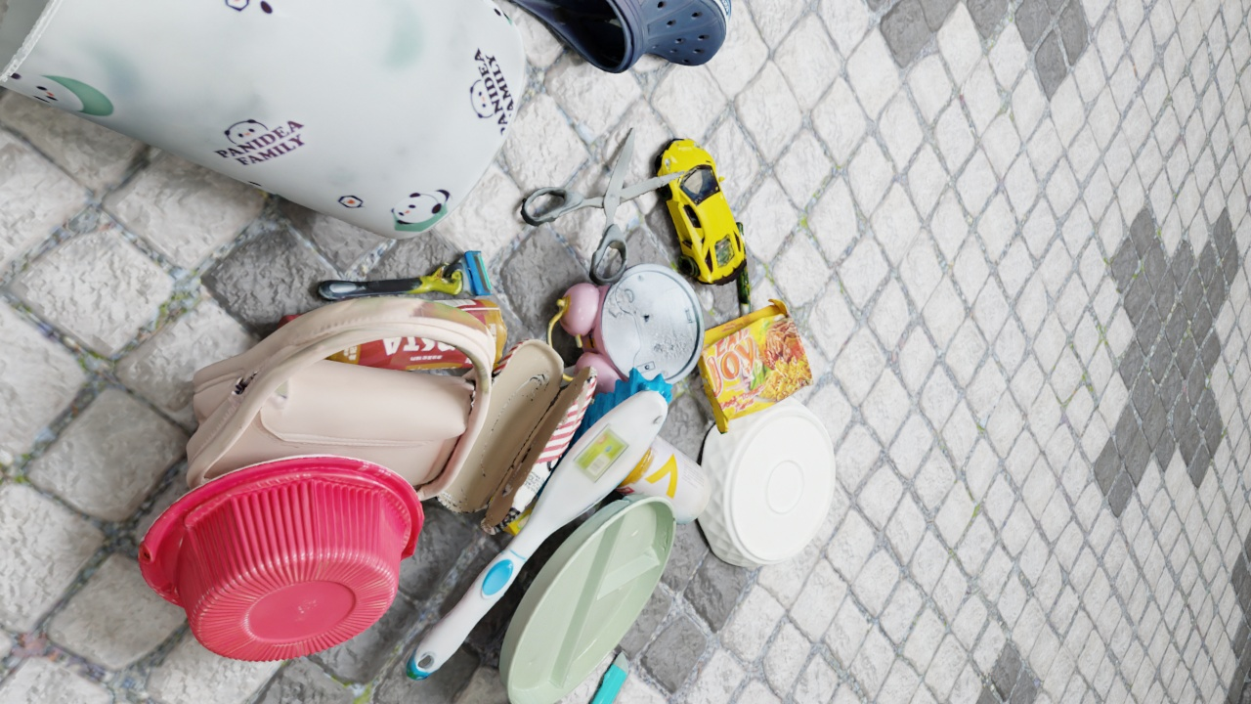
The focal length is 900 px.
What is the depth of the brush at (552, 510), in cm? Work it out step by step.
Opposite edges: (647, 378), (421, 678)
True span across the line of sight ~ 32.0 cm
Span in pixels = sqrt((647 - 421)**2 + (678 - 378)**2) = 376 px
Distance = focal length * true span / span in pixels = 900 * 32.0 / 376 = 76.6 cm
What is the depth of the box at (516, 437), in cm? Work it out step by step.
Opposite edges: (551, 346), (459, 512)
True span across the line of sight ~ 15.9 cm
Span in pixels = sqrt((551 - 459)**2 + (512 - 346)**2) = 190 px
Distance = focal length * true span / span in pixels = 900 * 15.9 / 190 = 75.3 cm
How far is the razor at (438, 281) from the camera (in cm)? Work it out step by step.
Opposite edges: (316, 288), (491, 283)
True span across the line of sight ~ 14.3 cm
Span in pixels = sqrt((491 - 316)**2 + (288 - 283)**2) = 175 px
Distance = focal length * true span / span in pixels = 900 * 14.3 / 175 = 73.5 cm
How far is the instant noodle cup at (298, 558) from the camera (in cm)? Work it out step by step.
Opposite edges: (138, 551), (414, 551)
True span across the line of sight ~ 19.5 cm
Span in pixels = 414 - 138 = 276 px
Distance = focal length * true span / span in pixels = 900 * 19.5 / 276 = 63.6 cm
